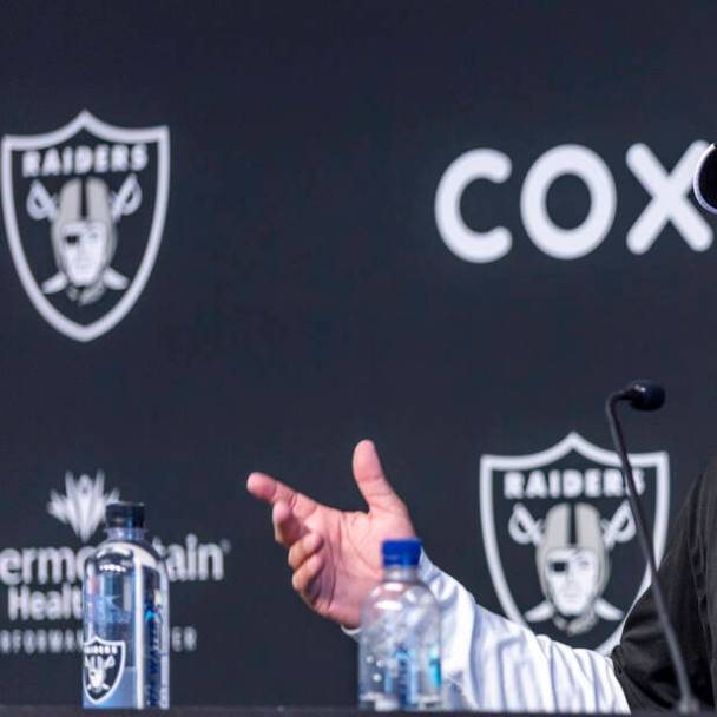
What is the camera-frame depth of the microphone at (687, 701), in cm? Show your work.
Edge pixels: (641, 382), (679, 710)
True size across the view ≈ 25.7 cm
Size in the image = √((679 − 641)² + (710 − 382)²) = 330 px
Focal length ≈ 8950 px
Depth = focal length × true size ÷ size in the image = 8950 × 25.7 ÷ 330 = 697.0 cm
